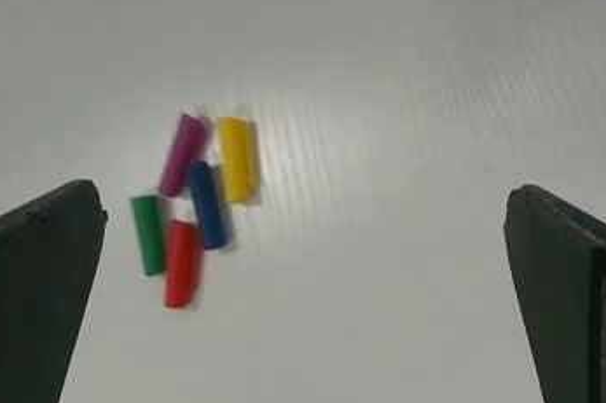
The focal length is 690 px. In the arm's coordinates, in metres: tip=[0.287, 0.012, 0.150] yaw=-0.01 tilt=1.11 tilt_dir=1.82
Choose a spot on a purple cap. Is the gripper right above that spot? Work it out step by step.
Purple cap: pixel (189, 135)
Where the gripper would land: (487, 208)
Error right in the picture ≈ -0.144 m
Error up in the picture ≈ 0.037 m
Picture right, in the arm's axes = (cos(yaw), sin(yaw)) = (cos(-0.01), sin(-0.01)) = (1.000, -0.010)
Picture up, in the arm's axes = (-sin(yaw), cos(yaw)) = (0.010, 1.000)
Move = error right · picture right + error up · picture up = -0.144 · (1.000, -0.010) + 0.037 · (0.010, 1.000) = (-0.144, 0.038) m
Target = tip + move = (0.287, 0.012) + (-0.144, 0.038) = (0.143, 0.050) m
Length of the move = √((-0.144)² + 0.038²) = 0.149 m
Lined up (within 0.02 m)? 0.149 ≥ 0.02, so no
